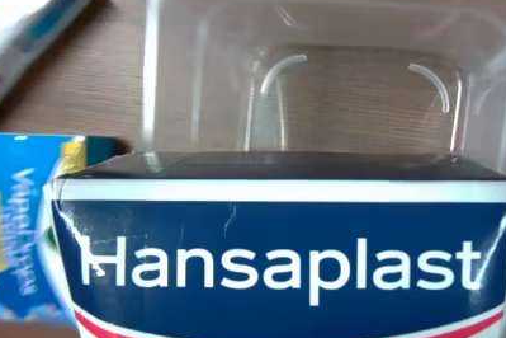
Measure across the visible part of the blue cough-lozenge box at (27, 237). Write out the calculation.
Physical size ≈ 10.8 cm
Edges: (22, 321), (35, 135)
Apparent size = √((35 - 22)² + (321 - 135)²) = 186 px
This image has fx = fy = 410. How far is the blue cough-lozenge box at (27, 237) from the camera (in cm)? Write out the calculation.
Distance from the camera = focal length · physical size / apparent size = 410 · 10.8 / 186 = 23.8 cm
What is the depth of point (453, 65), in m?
0.212
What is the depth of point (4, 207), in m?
0.225
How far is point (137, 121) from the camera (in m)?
0.239
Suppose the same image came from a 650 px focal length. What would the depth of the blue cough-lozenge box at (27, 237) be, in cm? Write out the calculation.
Distance from the camera = focal length · physical size / apparent size = 650 · 10.8 / 186 = 37.7 cm
